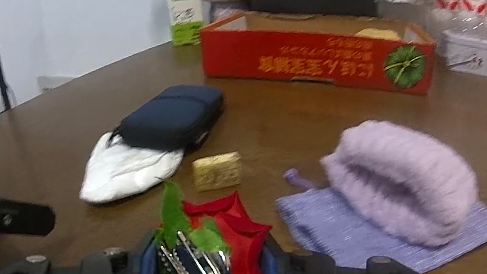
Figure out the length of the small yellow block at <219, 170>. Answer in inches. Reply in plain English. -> The longest measurement of the small yellow block at <219, 170> is around 1.4 inches.
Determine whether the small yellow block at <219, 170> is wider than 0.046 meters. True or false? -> False
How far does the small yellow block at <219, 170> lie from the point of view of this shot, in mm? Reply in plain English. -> Along the camera's viewing axis, the small yellow block at <219, 170> is 256 millimeters out.
